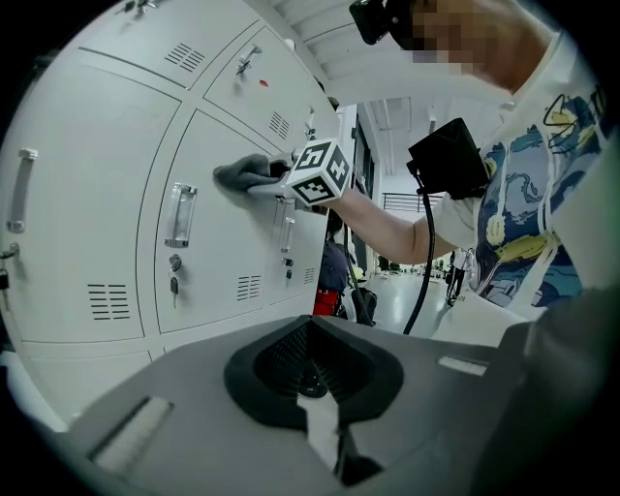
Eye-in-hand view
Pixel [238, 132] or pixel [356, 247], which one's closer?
Pixel [238, 132]
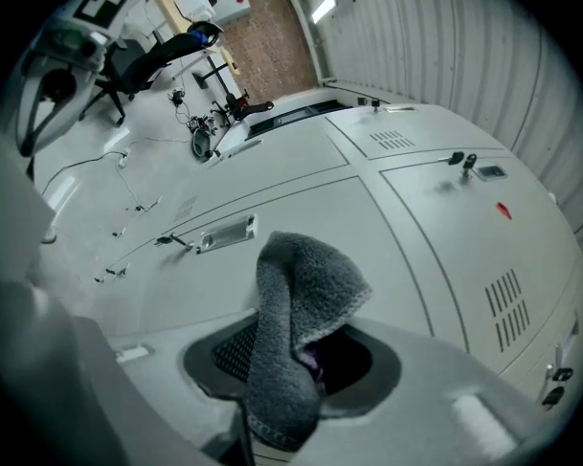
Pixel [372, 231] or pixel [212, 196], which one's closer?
Pixel [372, 231]
